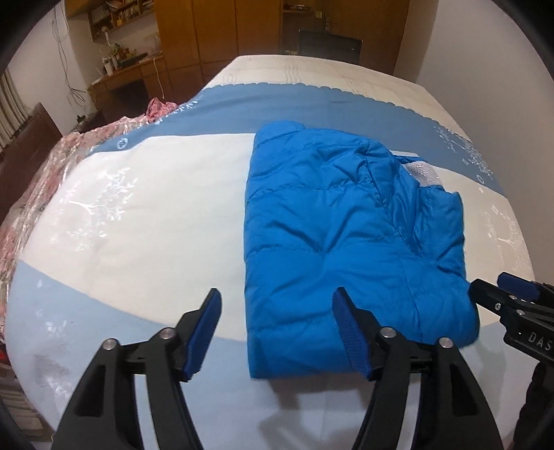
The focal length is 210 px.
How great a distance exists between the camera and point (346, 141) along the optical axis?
21.6 centimetres

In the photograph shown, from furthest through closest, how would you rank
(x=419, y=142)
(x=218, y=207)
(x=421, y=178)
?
(x=419, y=142)
(x=218, y=207)
(x=421, y=178)

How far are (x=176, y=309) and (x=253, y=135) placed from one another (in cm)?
32.2

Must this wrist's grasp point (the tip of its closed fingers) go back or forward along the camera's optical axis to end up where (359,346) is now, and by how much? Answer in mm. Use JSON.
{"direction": "back", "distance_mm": 63}

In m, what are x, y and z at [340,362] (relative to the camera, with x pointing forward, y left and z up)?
(0.122, -0.042, -0.088)

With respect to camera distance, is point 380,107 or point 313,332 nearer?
point 313,332

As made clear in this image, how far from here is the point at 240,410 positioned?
6.25 inches

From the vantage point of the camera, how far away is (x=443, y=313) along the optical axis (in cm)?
11.2

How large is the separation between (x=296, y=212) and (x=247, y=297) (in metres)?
0.082

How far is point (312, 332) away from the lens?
0.421 feet

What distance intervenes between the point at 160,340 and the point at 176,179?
0.308 meters

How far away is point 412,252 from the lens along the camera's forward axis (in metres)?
0.152

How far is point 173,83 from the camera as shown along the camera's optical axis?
150.1 cm

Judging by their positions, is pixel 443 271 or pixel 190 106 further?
pixel 190 106

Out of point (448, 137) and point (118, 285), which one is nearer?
point (118, 285)

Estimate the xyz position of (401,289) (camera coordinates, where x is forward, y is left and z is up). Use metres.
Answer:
(0.129, -0.087, -0.040)

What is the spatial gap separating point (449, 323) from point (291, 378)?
15.5cm

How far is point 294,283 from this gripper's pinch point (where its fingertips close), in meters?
0.023

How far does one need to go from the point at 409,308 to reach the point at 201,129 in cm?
45.4

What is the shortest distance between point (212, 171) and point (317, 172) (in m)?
0.190

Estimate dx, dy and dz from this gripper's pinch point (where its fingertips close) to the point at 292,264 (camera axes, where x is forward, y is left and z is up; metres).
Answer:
(0.030, -0.010, 0.011)

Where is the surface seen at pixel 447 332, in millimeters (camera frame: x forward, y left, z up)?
(108, -126, -74)

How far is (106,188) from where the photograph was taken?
0.312 metres

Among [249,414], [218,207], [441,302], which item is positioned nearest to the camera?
[441,302]

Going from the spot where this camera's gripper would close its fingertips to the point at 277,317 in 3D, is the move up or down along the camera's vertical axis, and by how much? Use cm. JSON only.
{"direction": "down", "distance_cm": 2.4}

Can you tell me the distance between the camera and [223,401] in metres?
0.163

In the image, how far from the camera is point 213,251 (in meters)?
0.251
